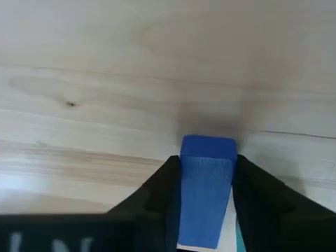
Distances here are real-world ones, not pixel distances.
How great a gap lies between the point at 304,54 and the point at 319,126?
0.034 meters

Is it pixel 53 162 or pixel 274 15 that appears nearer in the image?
pixel 274 15

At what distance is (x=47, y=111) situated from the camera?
4.81 inches

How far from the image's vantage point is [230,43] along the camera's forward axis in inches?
3.22

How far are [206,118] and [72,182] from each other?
0.105 meters

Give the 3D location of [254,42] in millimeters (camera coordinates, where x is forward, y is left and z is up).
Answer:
(80, -32, 30)

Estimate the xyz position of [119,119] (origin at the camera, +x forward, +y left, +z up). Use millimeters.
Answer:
(115, 24, 3)

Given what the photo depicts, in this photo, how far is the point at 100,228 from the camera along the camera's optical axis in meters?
0.035

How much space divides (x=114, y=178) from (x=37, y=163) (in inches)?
2.03

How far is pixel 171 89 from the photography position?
0.098 meters

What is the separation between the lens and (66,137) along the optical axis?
5.14 inches

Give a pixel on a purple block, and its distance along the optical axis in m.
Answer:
[207, 183], 0.098 m

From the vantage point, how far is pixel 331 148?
3.78 inches

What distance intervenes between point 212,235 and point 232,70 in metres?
0.083

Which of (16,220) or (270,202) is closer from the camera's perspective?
(16,220)

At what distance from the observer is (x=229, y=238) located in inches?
5.86

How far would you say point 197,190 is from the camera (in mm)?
100
